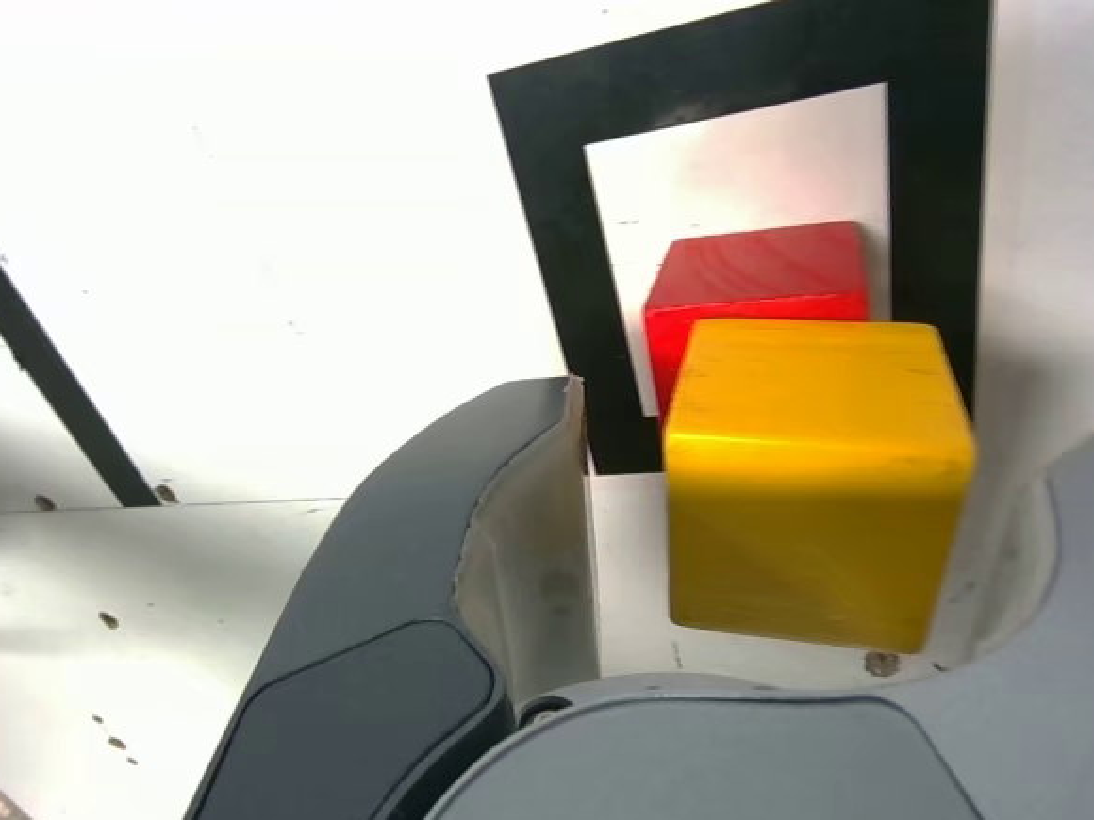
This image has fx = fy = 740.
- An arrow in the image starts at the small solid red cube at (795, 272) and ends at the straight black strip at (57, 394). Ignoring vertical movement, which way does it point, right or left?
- left
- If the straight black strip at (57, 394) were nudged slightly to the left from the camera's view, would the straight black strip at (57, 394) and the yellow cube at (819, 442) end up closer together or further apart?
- further apart
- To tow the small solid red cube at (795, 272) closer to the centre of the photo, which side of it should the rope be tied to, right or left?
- left
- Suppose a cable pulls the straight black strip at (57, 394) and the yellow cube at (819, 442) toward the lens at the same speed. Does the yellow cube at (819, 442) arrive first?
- yes
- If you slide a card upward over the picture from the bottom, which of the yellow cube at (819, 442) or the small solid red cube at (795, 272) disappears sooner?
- the yellow cube
